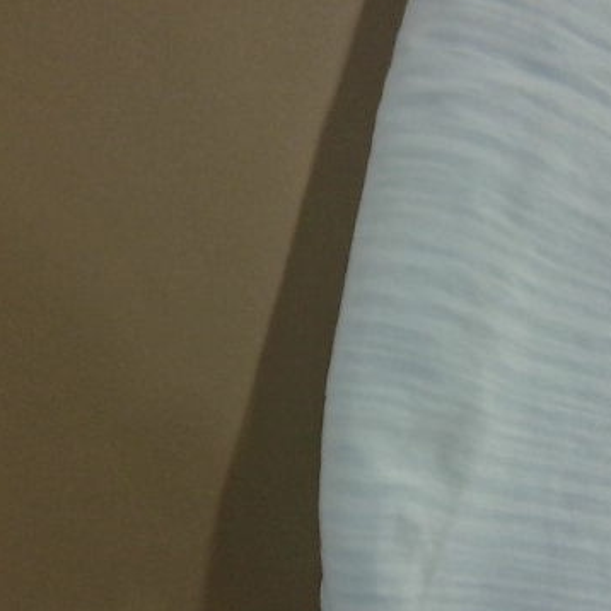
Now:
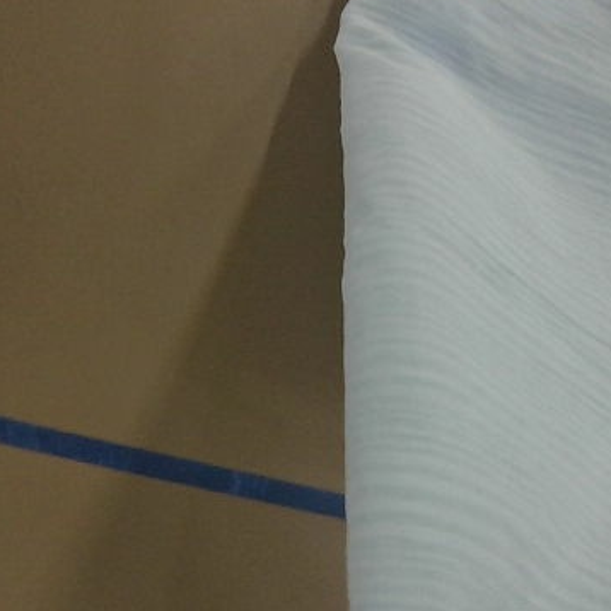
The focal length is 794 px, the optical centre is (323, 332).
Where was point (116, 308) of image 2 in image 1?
out of view
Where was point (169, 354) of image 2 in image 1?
out of view
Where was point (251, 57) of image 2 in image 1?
[174, 313]
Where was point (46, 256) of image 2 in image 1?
out of view
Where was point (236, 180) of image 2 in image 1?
[136, 537]
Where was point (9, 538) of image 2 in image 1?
out of view
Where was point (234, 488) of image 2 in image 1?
out of view
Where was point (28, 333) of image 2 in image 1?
out of view
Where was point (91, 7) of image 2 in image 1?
out of view
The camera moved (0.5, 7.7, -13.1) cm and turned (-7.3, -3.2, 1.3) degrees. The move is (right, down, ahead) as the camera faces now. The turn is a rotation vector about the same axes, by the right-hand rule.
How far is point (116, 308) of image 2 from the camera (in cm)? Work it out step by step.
Match in image 1: out of view, so can't triangulate
Estimated depth ≈ 28.8 cm
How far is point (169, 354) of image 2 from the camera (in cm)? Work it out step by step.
Match in image 1: out of view, so can't triangulate
Estimated depth ≈ 29.3 cm
